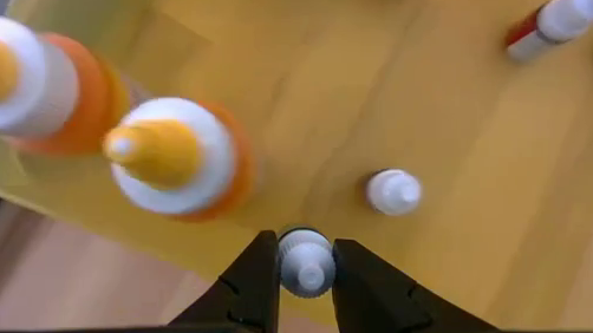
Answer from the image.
Question: What distance is the spot at (288, 2) from the camera at (millimetres)? Use a full sentence.
Answer: The camera is separated from the spot at (288, 2) by 185 mm.

Question: Find the difference in distance from the camera, the spot at (542, 181) versus the spot at (450, 318). In millimetres, please. Use a full sentence.
Answer: The front-to-back separation from the spot at (450, 318) back to the spot at (542, 181) is 122 mm.

Question: Let me know the depth of the spot at (328, 188). In millimetres, please. Use a full sentence.
Answer: The spot at (328, 188) is at a depth of 181 mm.

